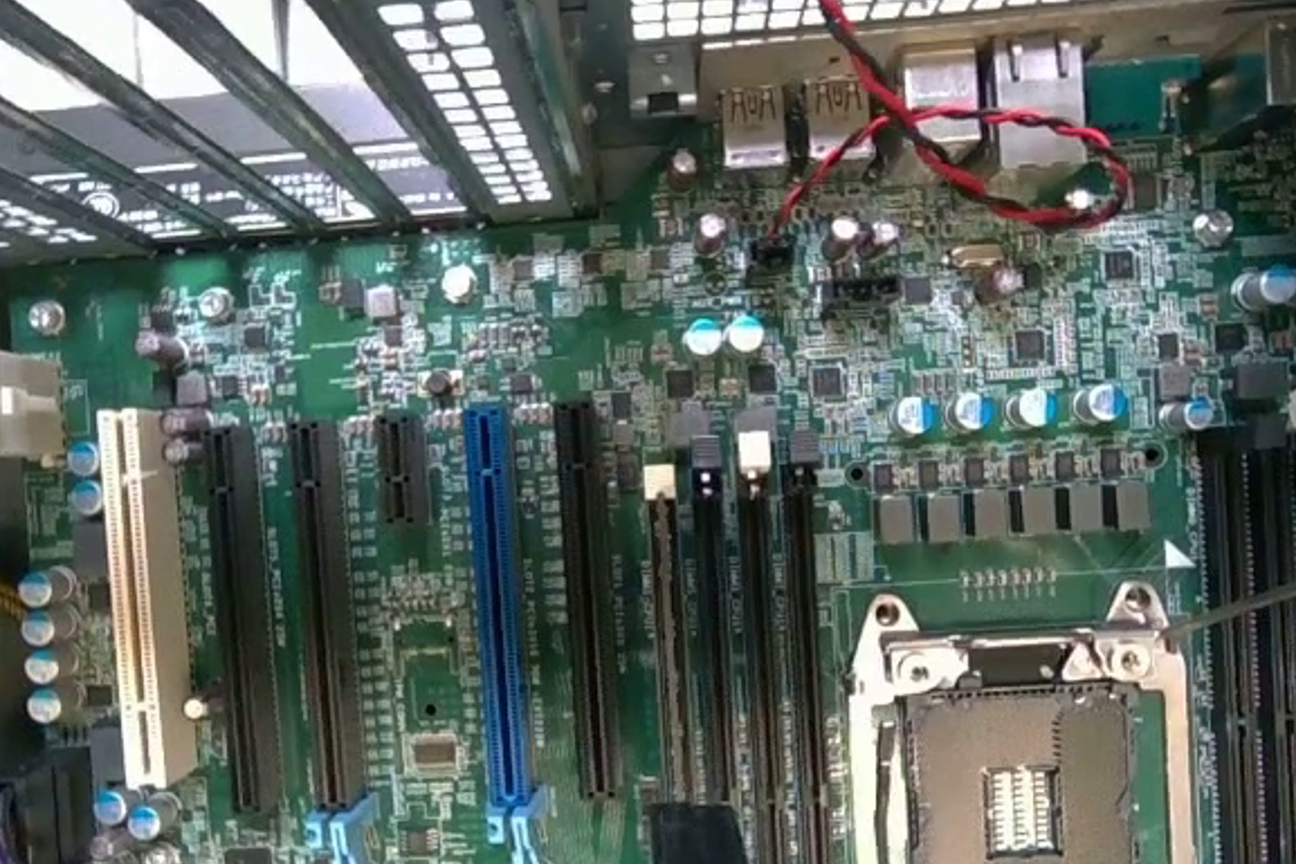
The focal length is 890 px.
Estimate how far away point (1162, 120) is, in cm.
19.5
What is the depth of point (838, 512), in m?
0.203
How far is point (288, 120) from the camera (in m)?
0.144
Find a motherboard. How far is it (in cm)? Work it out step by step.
Position in the image: (477, 544)
Endpoints: (33, 551), (1207, 536)
Size in the image = sqrt((1207 - 33)**2 + (551 - 536)**2) = 1174 px
Physical size ~ 27.7 cm
Distance from the camera = focal length * physical size / size in the image = 890 * 27.7 / 1174 = 21.0 cm
